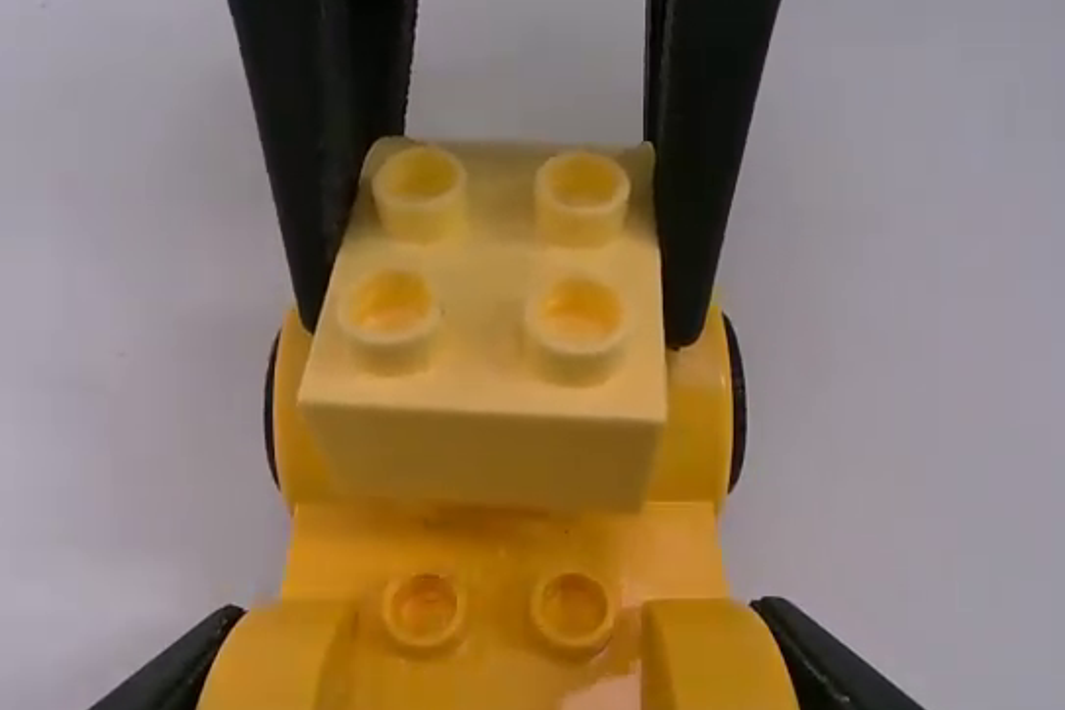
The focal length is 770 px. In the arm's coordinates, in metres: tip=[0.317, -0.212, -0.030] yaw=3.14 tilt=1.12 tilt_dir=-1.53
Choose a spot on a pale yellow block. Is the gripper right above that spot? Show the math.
Pale yellow block: at (436, 399)
Spot straight below the gripper: (507, 646)
Error right in the picture ≈ -0.003 m
Error up in the picture ≈ 0.011 m
Picture right, in the arm's axes = (cos(yaw), sin(yaw)) = (cos(3.14), sin(3.14)) = (-1.000, 0.002)
Picture up, in the arm's axes = (-sin(yaw), cos(yaw)) = (-0.002, -1.000)
Move = error right × picture right + error up × picture up = -0.003 × (-1.000, 0.002) + 0.011 × (-0.002, -1.000) = (0.003, -0.011) m
Goal = tip + move = (0.317, -0.212) + (0.003, -0.011) = (0.320, -0.223) m
Distance to move = √(0.003² + (-0.011)²) = 0.011 m
Lined up (within 0.02 m)? 0.011 < 0.02, so yes
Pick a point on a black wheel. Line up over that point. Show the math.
Black wheel: at (732, 342)
Spot straight below the gripper: (507, 646)
Error right in the picture ≈ 0.031 m
Error up in the picture ≈ 0.032 m
Picture right, in the arm's axes = (cos(yaw), sin(yaw)) = (cos(3.14), sin(3.14)) = (-1.000, 0.002)
Picture up, in the arm's axes = (-sin(yaw), cos(yaw)) = (-0.002, -1.000)
Move = error right × picture right + error up × picture up = 0.031 × (-1.000, 0.002) + 0.032 × (-0.002, -1.000) = (-0.031, -0.032) m
Goal = tip + move = (0.317, -0.212) + (-0.031, -0.032) = (0.286, -0.244) m
Distance to move = √((-0.031)² + (-0.032)²) = 0.045 m
Lined up to begin with (within 0.02 m)? 0.045 ≥ 0.02, so no
